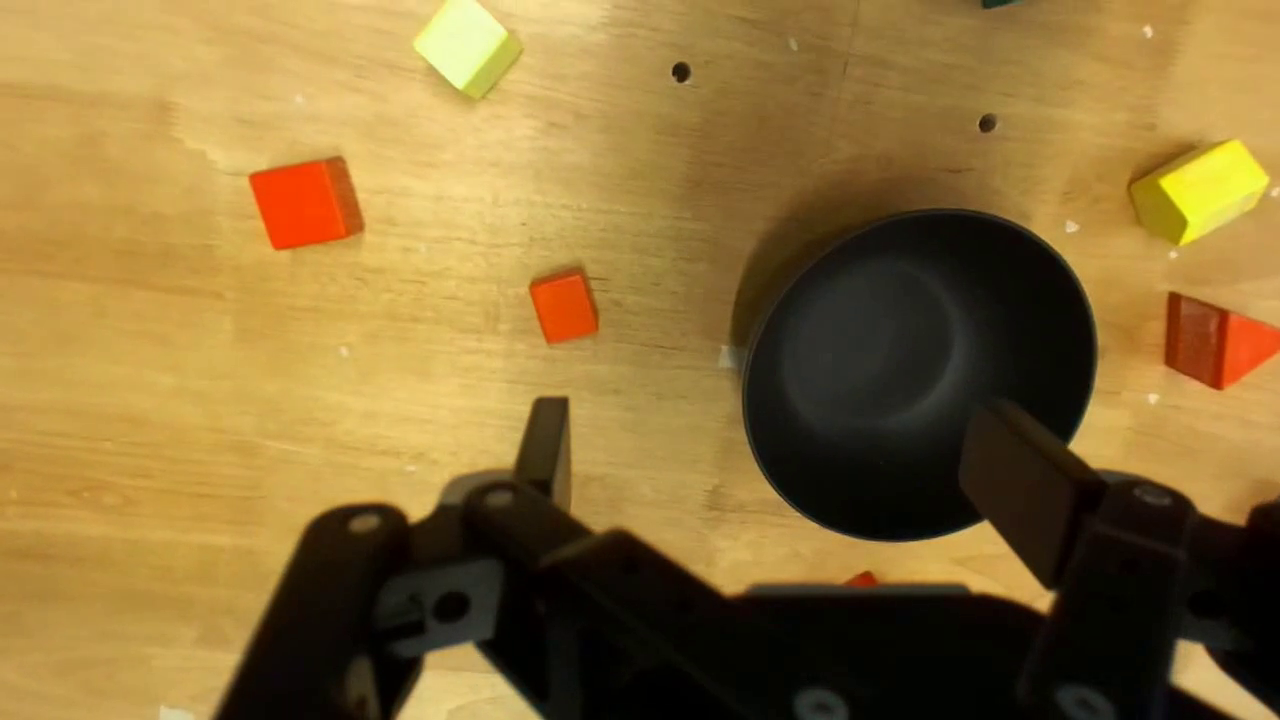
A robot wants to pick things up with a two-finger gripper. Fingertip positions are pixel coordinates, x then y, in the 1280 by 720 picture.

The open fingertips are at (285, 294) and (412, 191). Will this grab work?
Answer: No

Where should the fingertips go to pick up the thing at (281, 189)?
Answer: [[255, 213], [373, 189]]

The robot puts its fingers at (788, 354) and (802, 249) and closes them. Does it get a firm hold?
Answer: No

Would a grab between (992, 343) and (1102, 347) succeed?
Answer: Yes

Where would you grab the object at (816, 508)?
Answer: [[777, 518], [857, 415]]

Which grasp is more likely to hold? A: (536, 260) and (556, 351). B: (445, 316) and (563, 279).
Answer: A

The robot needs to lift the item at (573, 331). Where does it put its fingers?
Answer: [[520, 313], [612, 292]]

